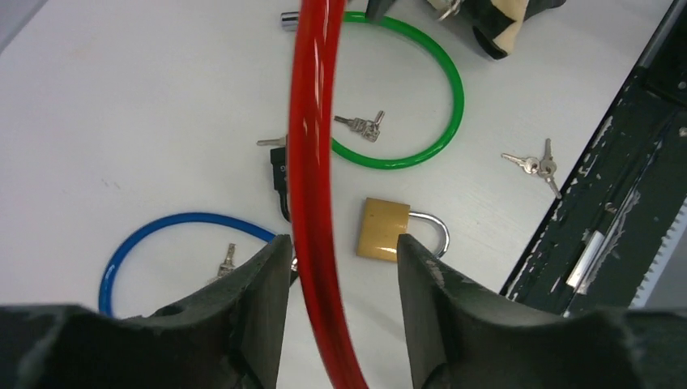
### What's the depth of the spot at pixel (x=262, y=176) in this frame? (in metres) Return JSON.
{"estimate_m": 0.420}

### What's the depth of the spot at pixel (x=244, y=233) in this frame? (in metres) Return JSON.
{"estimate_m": 0.408}

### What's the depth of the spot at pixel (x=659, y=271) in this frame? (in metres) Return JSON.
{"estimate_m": 0.380}

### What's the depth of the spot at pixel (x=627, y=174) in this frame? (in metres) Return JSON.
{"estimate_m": 0.400}

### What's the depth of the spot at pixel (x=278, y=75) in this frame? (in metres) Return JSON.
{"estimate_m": 0.443}

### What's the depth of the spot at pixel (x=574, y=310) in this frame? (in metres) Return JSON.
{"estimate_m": 0.374}

